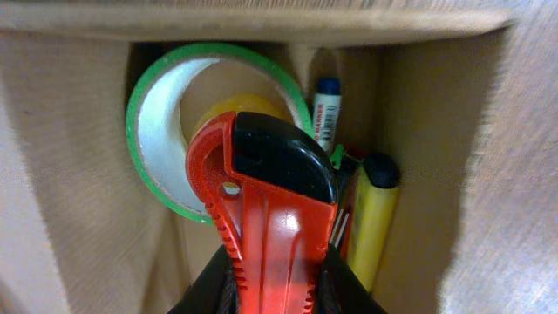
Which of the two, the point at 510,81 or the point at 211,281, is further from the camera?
the point at 510,81

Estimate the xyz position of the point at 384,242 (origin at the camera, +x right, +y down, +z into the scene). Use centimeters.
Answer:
(5.5, 4.4, 14.9)

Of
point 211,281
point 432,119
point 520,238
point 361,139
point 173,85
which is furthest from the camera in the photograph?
point 520,238

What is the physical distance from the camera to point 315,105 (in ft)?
0.529

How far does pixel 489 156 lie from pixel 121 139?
0.700 ft

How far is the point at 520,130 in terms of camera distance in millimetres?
169

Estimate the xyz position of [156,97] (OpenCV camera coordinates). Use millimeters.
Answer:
(-61, -30, 140)

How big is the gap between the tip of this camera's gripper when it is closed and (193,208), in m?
0.068

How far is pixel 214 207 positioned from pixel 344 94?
4.74 inches

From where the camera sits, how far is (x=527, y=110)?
0.165m

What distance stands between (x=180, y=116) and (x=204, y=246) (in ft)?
0.330

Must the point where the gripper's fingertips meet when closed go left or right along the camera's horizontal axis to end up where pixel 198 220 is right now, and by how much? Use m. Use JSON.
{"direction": "left", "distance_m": 0.041}

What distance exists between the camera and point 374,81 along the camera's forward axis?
163 mm

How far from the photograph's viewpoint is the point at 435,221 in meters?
0.107

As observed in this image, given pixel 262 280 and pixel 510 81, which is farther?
pixel 510 81

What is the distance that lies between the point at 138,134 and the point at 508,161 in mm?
217

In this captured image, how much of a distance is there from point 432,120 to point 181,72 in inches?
4.64

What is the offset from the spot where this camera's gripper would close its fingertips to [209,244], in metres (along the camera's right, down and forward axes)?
(-0.052, 0.032, 0.118)

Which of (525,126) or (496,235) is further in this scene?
(496,235)

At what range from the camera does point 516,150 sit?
174 millimetres

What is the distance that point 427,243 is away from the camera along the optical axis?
11.3cm

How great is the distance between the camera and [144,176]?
0.141m

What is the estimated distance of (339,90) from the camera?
159mm

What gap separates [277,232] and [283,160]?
1.9cm

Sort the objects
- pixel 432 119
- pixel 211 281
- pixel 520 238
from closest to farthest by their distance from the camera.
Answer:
1. pixel 211 281
2. pixel 432 119
3. pixel 520 238

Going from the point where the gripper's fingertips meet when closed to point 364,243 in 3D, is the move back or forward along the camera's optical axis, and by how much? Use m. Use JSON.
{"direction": "forward", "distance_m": 0.056}

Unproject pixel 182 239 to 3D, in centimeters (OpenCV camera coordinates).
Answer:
(-7.3, 6.1, 21.2)
